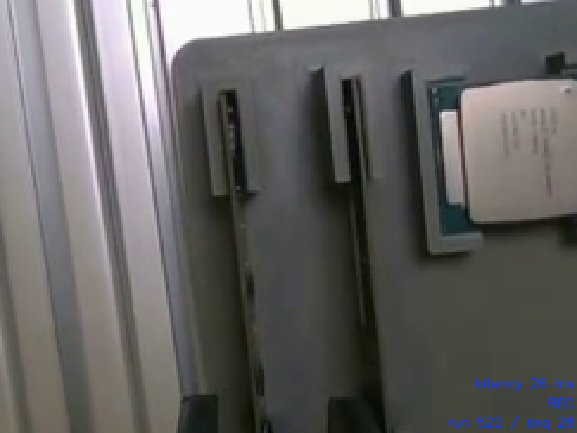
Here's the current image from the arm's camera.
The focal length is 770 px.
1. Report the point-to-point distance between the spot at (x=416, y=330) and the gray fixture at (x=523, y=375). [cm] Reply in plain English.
Taking depth into account, the spot at (x=416, y=330) and the gray fixture at (x=523, y=375) are 3.8 centimetres apart.
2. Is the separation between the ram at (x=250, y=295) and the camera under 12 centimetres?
No
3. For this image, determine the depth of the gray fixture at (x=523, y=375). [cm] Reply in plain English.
The gray fixture at (x=523, y=375) is at a depth of 26.0 centimetres.
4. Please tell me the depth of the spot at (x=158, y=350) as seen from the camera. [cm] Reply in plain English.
The spot at (x=158, y=350) is at a depth of 25.5 centimetres.
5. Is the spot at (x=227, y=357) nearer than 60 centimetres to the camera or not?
Yes
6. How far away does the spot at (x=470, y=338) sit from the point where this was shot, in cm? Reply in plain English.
From where the picture was taken, the spot at (x=470, y=338) is about 25.7 centimetres away.
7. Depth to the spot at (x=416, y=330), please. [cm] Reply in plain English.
In camera coordinates, the spot at (x=416, y=330) has a depth of 25.5 centimetres.
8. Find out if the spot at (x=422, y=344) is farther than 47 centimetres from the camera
No
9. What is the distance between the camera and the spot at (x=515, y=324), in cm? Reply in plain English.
The photo places the spot at (x=515, y=324) at a depth of 25.8 centimetres.
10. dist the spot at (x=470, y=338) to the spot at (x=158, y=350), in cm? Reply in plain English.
The direct distance between the spot at (x=470, y=338) and the spot at (x=158, y=350) works out to 10.2 centimetres.
